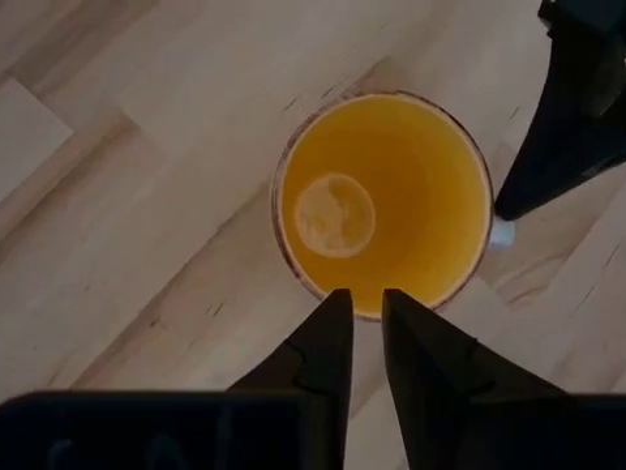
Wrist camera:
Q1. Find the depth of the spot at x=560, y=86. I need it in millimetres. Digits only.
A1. 153

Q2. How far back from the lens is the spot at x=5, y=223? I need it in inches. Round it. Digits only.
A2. 9

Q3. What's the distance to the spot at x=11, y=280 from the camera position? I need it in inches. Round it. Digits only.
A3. 9

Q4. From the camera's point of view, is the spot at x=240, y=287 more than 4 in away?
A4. yep

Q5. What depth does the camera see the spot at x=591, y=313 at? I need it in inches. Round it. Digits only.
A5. 11

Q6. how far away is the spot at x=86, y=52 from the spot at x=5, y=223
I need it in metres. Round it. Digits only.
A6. 0.10

